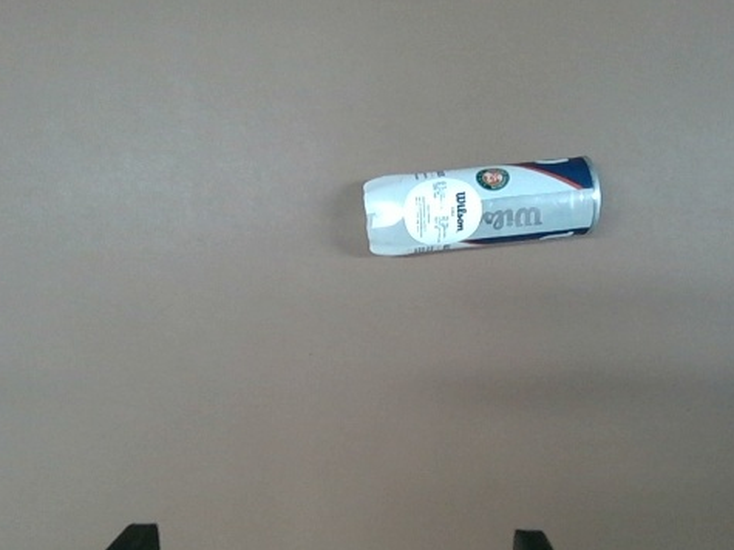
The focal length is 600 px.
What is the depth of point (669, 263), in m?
0.618
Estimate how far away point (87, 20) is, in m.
0.580
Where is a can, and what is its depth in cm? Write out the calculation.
Location: (536, 200)
Endpoints: (367, 218), (601, 194)
Size in pixels = √((601 - 367)² + (218 - 194)²) = 235 px
Physical size ≈ 21.2 cm
Distance = focal length × physical size / size in pixels = 600 × 21.2 / 235 = 54.1 cm
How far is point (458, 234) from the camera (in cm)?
54.9
